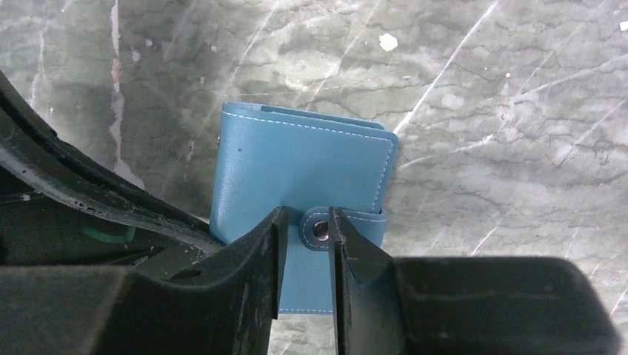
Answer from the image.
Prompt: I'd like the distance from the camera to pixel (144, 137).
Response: around 0.156 m

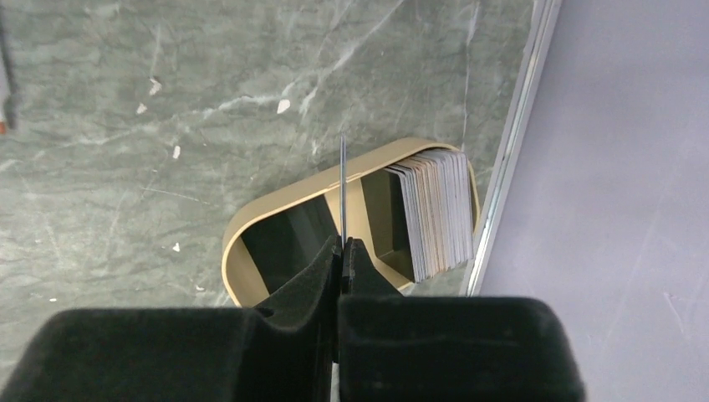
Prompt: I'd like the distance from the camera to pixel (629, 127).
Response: around 0.280 m

